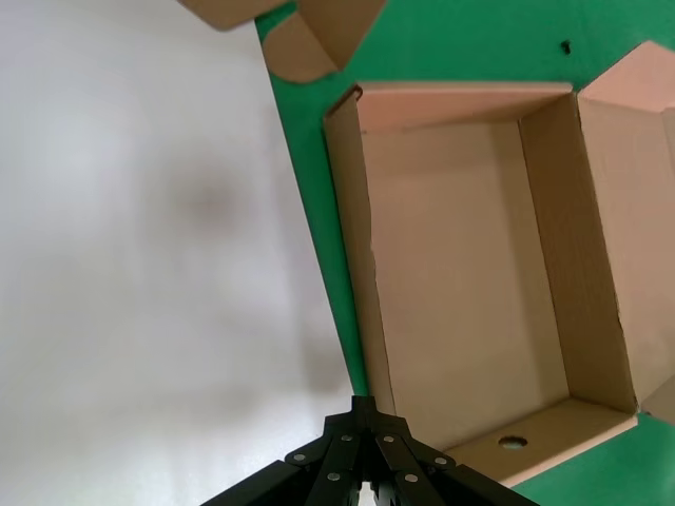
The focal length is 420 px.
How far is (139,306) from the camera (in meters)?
0.218

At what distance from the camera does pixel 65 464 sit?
0.654 feet

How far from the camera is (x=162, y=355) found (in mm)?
220

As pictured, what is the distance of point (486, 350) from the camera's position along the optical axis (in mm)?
296

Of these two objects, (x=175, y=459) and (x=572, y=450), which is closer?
(x=175, y=459)

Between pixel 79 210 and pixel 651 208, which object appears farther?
pixel 651 208

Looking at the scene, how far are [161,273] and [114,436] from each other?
86 millimetres

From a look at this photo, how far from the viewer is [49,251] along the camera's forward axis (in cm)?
20.5

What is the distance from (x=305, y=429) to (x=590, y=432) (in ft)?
0.608

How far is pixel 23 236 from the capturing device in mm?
201

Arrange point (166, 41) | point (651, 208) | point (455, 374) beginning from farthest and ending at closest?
point (651, 208) → point (455, 374) → point (166, 41)

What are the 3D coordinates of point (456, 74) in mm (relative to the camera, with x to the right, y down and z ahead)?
(88, -138, 312)

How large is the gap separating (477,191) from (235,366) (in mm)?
208

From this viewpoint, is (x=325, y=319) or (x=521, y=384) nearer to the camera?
(x=325, y=319)

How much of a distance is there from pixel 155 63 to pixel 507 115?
0.243 metres

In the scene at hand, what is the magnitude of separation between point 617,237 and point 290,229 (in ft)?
0.790

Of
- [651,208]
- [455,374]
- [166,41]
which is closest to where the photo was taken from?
[166,41]

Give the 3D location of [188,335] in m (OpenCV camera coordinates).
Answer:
(-0.083, 0.044, 0.226)

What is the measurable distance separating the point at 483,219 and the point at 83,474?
0.289m

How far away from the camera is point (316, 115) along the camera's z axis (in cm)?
26.7

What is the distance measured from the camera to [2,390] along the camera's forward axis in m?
0.193

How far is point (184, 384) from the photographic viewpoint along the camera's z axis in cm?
22.2

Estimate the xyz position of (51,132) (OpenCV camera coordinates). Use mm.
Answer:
(-148, -63, 210)
